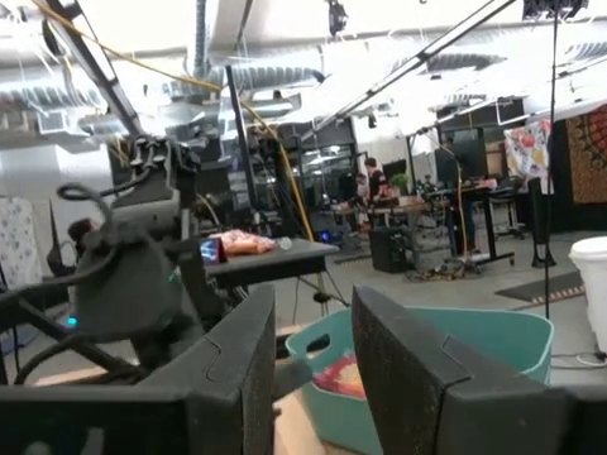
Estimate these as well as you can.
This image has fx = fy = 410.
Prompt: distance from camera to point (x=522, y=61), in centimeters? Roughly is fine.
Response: 502 cm, roughly.

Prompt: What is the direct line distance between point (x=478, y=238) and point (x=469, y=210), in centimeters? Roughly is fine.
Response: Straight line: 32 cm.

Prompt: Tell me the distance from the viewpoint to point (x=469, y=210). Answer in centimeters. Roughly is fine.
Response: It's 412 cm away.

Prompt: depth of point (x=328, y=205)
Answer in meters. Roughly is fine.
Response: Its depth is about 5.26 m.

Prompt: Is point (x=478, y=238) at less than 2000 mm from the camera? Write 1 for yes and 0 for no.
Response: 0

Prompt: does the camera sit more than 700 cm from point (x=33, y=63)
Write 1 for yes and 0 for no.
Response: 0

